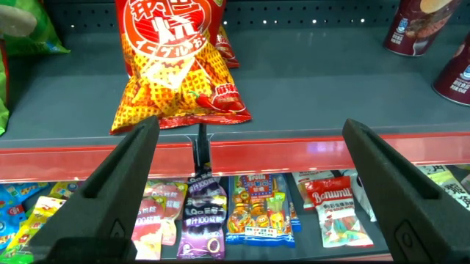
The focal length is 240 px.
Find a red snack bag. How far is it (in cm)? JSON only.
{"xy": [328, 191], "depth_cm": 64.3}
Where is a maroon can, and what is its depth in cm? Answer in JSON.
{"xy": [421, 15], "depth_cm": 36.3}
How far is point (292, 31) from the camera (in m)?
0.471
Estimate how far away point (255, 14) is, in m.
0.460
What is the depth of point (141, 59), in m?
0.238
